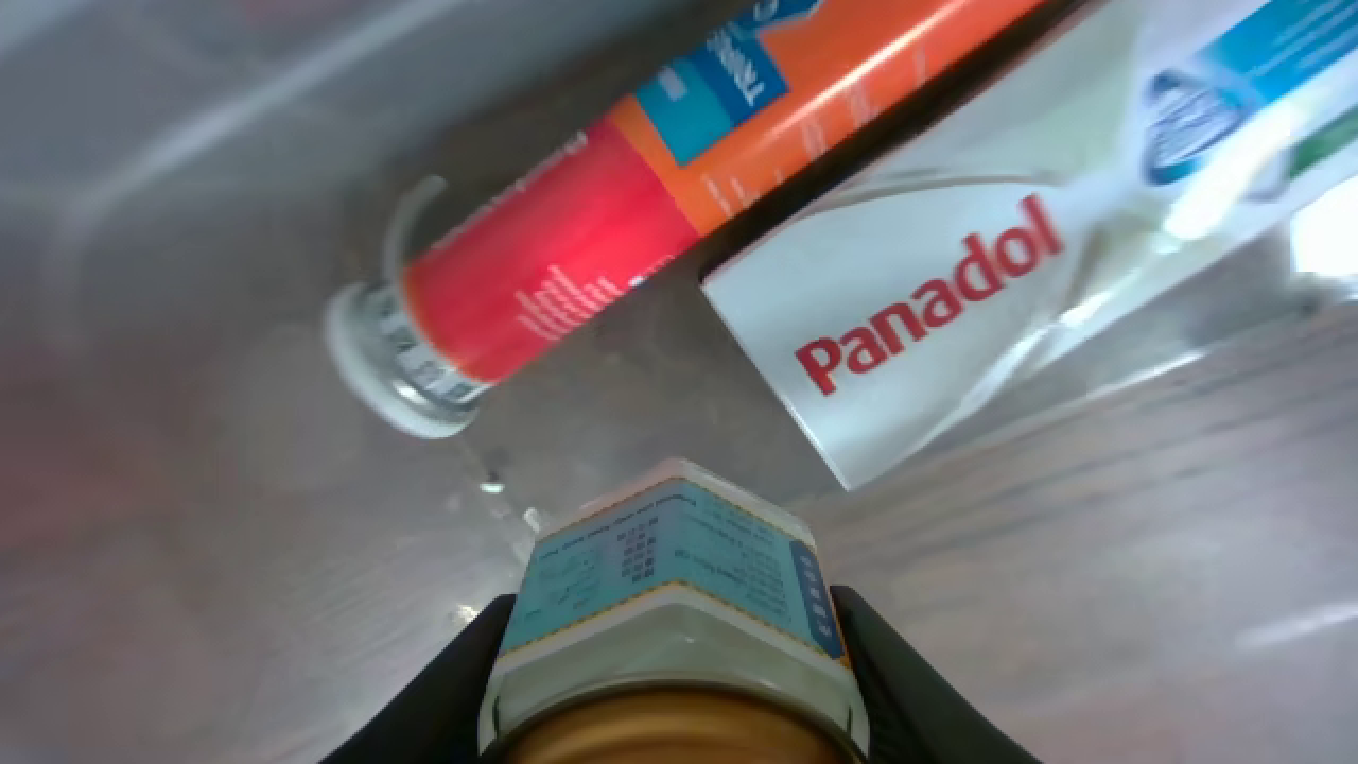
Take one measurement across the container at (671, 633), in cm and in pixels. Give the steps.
True span ≈ 3.8 cm
Opposite edges: (514, 611), (832, 611)
Span in the image = 832 - 514 = 318 px
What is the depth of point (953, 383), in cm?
12.6
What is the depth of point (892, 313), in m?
0.122
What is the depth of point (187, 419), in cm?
17.0
